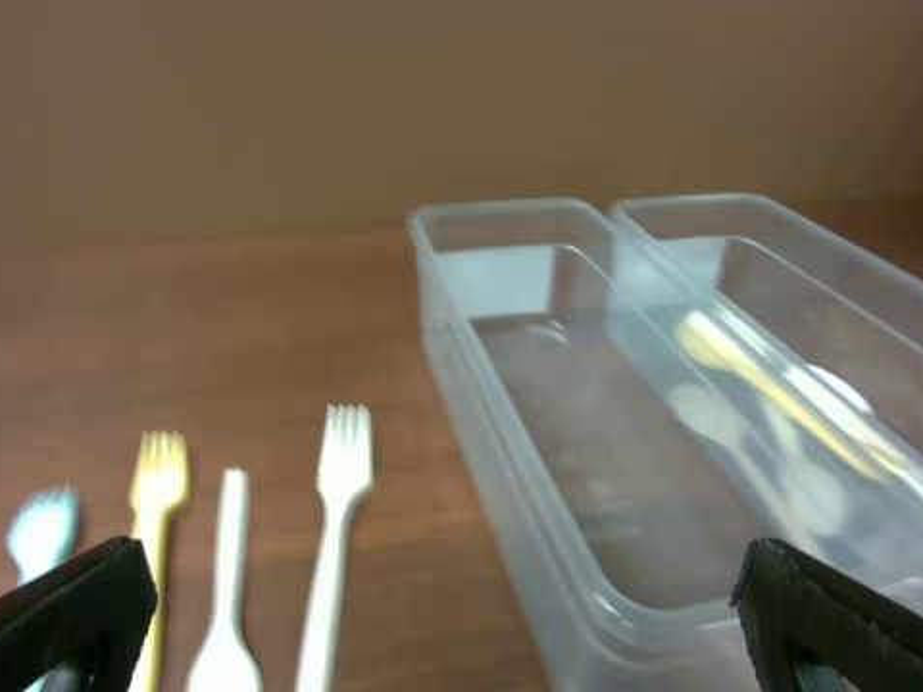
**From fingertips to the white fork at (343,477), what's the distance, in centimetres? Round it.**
My estimate: 27 centimetres.

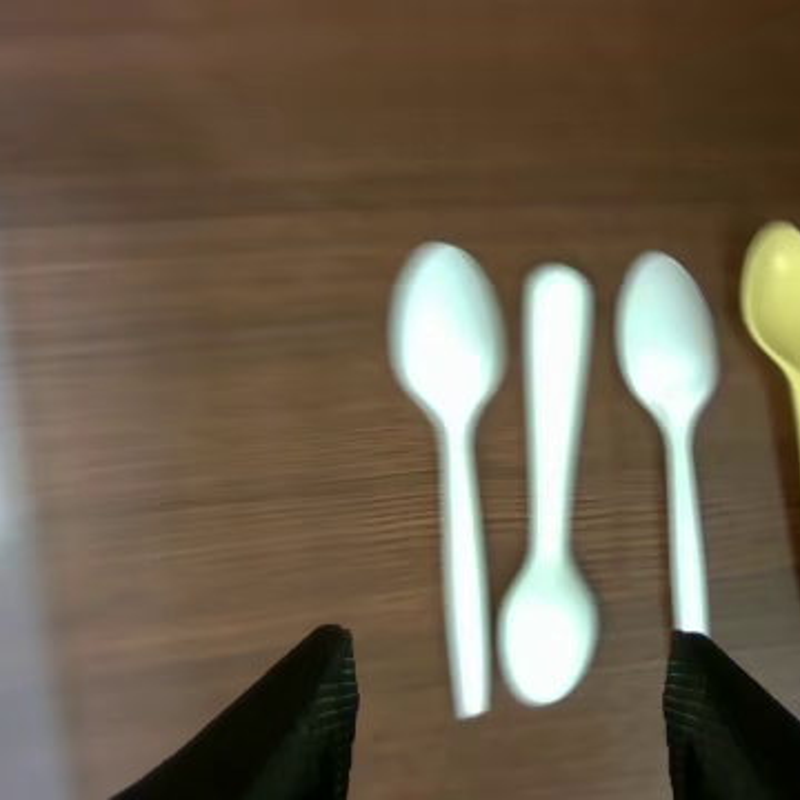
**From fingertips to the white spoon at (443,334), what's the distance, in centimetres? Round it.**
My estimate: 17 centimetres.

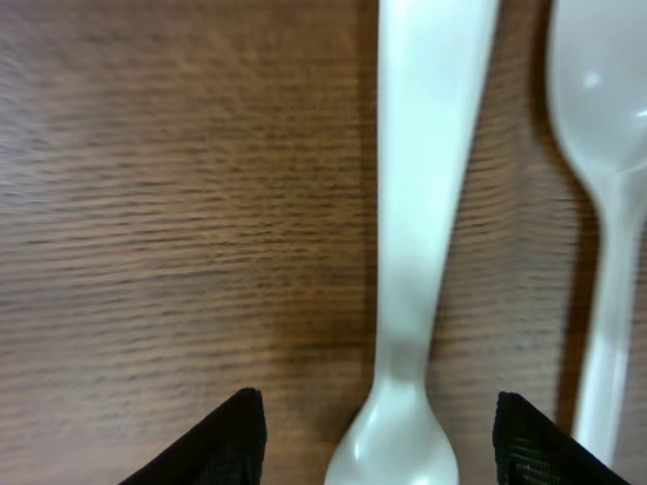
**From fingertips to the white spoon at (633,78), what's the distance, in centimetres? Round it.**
My estimate: 9 centimetres.

